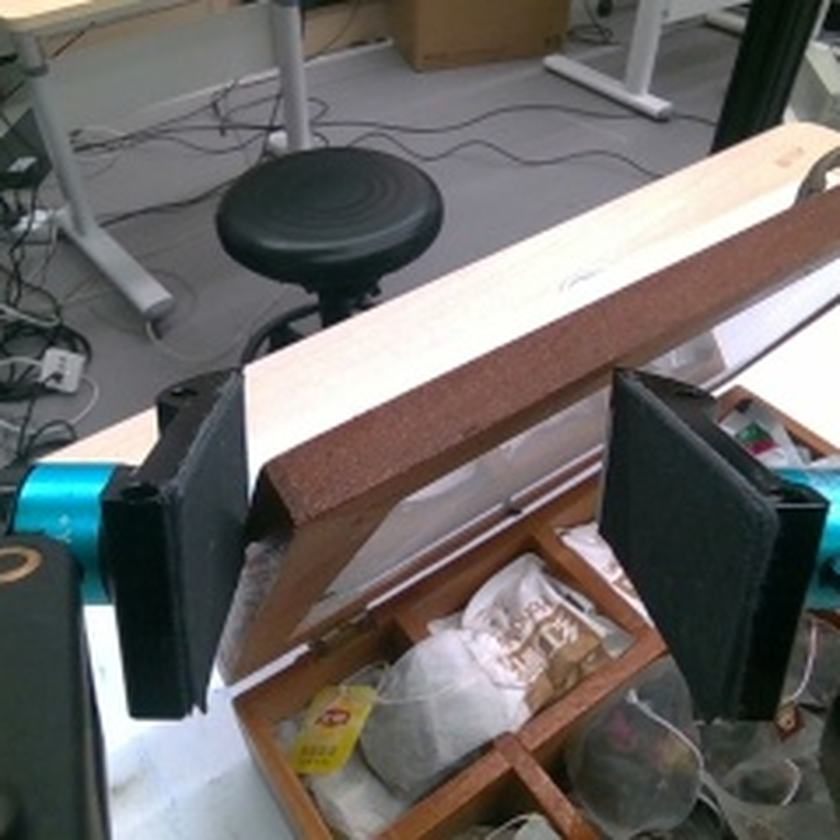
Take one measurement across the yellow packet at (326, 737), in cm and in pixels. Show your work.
Real size ~ 2.8 cm
Edge pixels: (312, 771), (348, 687)
Size in pixels = sqrt((348 - 312)**2 + (771 - 687)**2) = 91 px
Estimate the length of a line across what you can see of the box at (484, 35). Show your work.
Real size ~ 56.3 cm
Edge pixels: (393, 35), (561, 35)
Size in pixels = 561 - 393 = 168 px
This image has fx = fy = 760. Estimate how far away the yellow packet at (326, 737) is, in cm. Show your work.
Distance = focal length * real size / size in pixels = 760 * 2.8 / 91 = 23.4 cm
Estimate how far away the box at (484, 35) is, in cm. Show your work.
Distance = focal length * real size / size in pixels = 760 * 56.3 / 168 = 254.7 cm
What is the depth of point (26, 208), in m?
1.92
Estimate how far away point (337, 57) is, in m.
2.62
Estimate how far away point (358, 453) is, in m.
0.10
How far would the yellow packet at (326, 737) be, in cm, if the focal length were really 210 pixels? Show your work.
Distance = focal length * real size / size in pixels = 210 * 2.8 / 91 = 6.5 cm
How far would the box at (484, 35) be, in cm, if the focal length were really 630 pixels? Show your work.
Distance = focal length * real size / size in pixels = 630 * 56.3 / 168 = 211.1 cm
